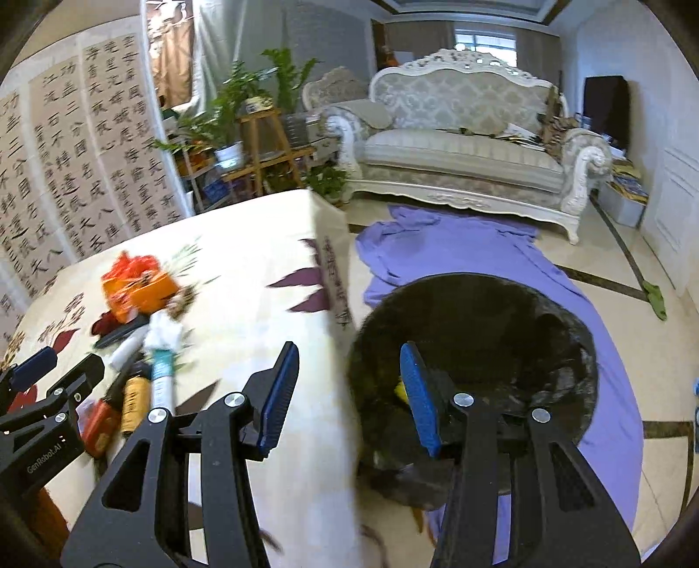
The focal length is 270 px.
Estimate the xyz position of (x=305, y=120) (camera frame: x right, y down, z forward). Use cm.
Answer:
(-26.0, -92.7, 132.7)

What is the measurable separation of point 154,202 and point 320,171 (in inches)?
40.66

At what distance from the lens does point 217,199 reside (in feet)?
4.93

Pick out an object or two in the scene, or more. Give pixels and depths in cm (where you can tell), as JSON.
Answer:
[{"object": "calligraphy screen", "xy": [78, 153]}, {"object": "purple cloth", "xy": [459, 244], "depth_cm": 132.4}, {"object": "black bin", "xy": [480, 331], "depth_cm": 34.2}, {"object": "ornate sofa", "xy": [472, 144], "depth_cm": 128.8}]

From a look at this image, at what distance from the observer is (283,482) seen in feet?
0.38

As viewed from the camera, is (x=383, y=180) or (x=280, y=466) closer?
(x=280, y=466)

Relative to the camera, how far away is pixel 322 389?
16.3cm

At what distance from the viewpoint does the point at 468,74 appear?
148.3cm

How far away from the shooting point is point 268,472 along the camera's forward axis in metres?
0.12

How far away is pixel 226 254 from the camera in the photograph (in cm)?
30.8

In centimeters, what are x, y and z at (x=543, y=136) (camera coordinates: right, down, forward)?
(131.2, -99.3, 128.5)

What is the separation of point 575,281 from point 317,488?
1476 mm

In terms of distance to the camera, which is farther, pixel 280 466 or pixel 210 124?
pixel 210 124

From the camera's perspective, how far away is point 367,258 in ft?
4.36

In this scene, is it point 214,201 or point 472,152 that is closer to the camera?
point 472,152

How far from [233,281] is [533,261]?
1394mm

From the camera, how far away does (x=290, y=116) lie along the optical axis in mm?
1258

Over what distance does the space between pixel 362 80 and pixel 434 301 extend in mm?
4494
